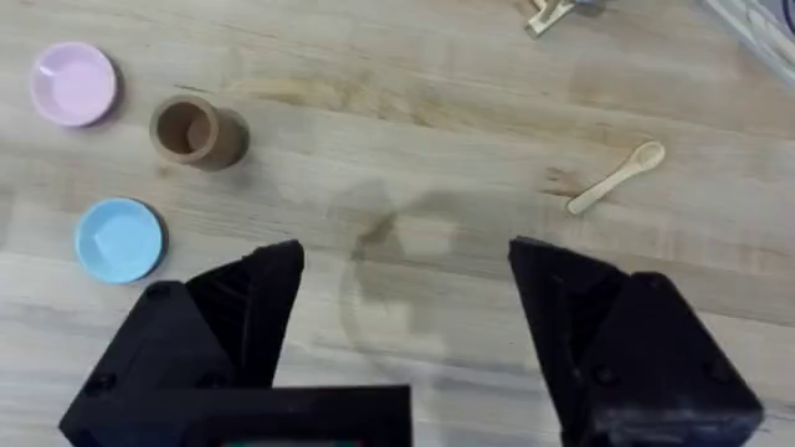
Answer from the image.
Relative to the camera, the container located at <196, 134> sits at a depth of 42 cm.
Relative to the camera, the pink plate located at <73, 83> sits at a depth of 43 cm.
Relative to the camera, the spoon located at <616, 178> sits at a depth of 44 cm.
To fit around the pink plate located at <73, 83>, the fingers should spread 8 cm.
